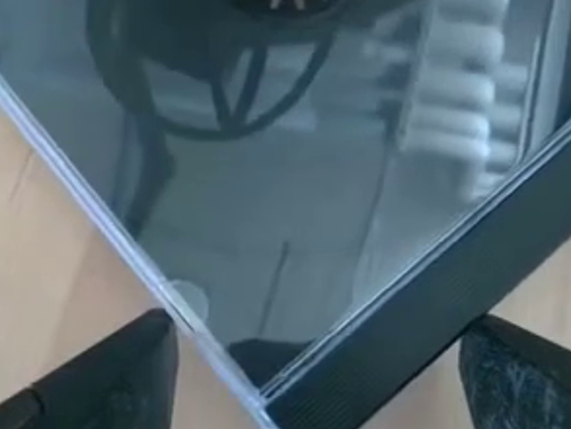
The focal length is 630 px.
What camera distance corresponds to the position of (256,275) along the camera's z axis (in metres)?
0.12

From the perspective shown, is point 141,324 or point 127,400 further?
point 141,324

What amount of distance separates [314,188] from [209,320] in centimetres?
3.4

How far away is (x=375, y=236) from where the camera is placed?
0.410 ft

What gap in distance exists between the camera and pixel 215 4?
14.0cm

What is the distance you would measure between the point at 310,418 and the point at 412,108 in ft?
0.21

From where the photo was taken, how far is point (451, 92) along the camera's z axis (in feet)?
0.44

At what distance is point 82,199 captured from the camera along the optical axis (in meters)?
0.13

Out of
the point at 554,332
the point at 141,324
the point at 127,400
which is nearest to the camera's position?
the point at 127,400

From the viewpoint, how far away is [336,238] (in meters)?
0.12

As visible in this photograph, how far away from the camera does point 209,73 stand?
0.14 meters

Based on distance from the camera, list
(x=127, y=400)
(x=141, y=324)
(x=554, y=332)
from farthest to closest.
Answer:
(x=554, y=332), (x=141, y=324), (x=127, y=400)

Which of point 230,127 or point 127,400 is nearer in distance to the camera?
point 127,400

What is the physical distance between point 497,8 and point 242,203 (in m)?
0.07

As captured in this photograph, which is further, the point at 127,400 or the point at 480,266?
the point at 480,266

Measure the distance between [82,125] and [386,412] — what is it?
0.08 metres

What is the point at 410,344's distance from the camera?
0.388 feet

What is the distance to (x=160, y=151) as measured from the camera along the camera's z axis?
131 millimetres

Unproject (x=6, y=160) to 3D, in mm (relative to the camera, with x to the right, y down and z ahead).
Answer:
(-59, -11, 132)

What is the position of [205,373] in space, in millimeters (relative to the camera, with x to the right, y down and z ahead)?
(-15, 31, 120)

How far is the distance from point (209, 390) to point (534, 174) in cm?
7.6

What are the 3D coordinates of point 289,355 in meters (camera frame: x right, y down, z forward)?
(0.001, 0.026, 0.117)
